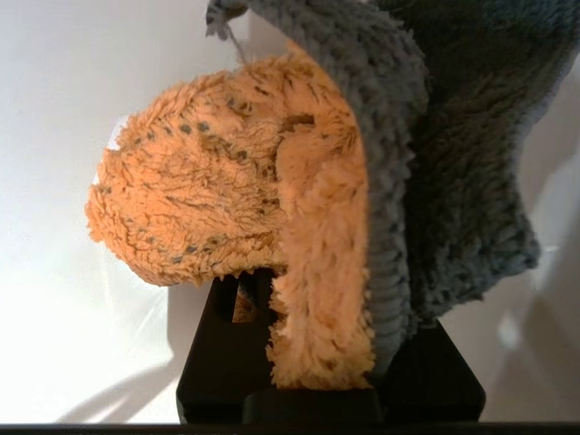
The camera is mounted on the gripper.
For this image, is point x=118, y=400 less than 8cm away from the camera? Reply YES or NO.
NO

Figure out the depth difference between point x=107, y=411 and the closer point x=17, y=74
around 2.5cm

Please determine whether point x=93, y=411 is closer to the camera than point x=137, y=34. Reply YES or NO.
NO

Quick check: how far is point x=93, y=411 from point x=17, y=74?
around 13.1cm

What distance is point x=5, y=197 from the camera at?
around 13.5cm

